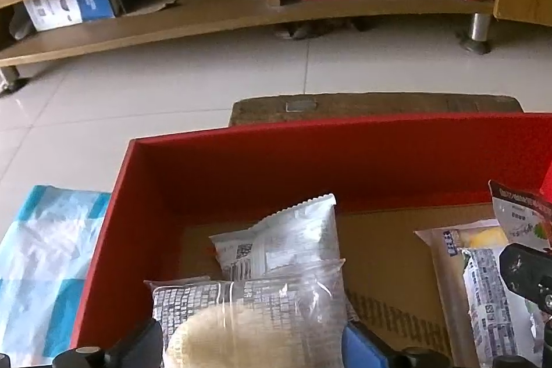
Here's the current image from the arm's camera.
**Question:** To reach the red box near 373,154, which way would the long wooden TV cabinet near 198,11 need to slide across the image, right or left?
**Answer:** right

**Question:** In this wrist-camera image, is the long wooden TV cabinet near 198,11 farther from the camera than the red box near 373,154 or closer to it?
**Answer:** farther

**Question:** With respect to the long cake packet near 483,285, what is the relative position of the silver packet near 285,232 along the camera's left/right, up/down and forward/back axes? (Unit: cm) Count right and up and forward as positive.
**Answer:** [-9.5, 2.5, 2.9]

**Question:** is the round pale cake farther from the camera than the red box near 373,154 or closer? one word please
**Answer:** closer

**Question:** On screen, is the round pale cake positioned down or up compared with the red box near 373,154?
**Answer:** down

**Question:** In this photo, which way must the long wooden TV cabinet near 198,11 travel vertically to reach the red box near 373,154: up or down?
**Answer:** down

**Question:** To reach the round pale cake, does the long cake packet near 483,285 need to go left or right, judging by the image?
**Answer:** left

